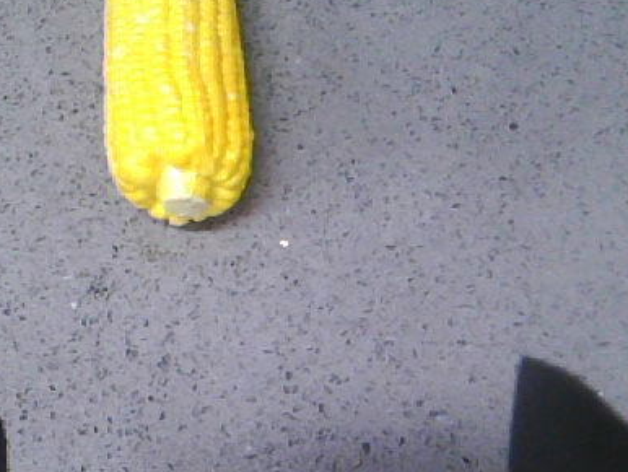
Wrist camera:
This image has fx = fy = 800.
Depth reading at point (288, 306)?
Depth: 27.7cm.

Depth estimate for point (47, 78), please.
Depth: 31.2cm.

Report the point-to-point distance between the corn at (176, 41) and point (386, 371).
Roughly 13.1cm in a straight line.

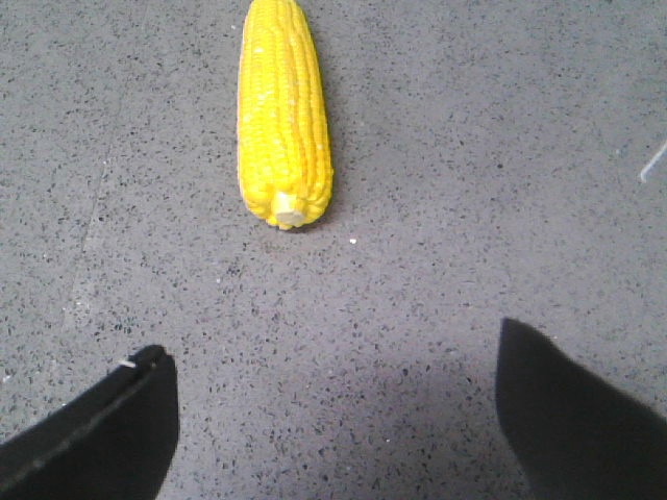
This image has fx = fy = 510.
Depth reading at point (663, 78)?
Depth: 34.6cm.

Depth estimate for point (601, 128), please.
Depth: 32.6cm.

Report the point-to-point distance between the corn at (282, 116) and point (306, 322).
Roughly 10.8cm in a straight line.

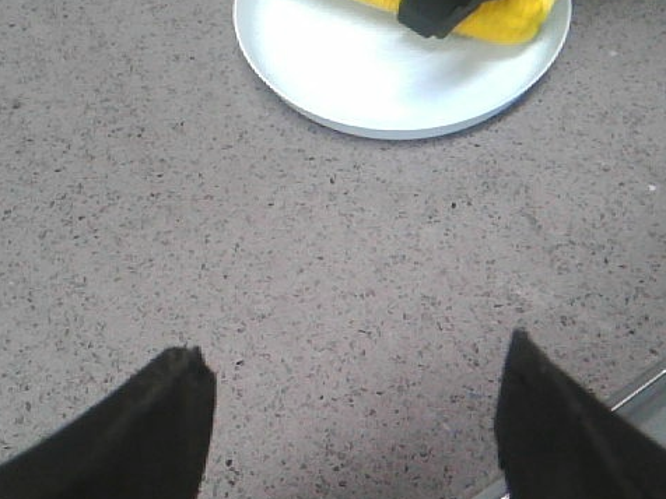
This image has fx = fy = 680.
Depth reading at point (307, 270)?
Depth: 32.0cm.

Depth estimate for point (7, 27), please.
Depth: 41.4cm.

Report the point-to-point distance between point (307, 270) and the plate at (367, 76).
Roughly 11.9cm in a straight line.

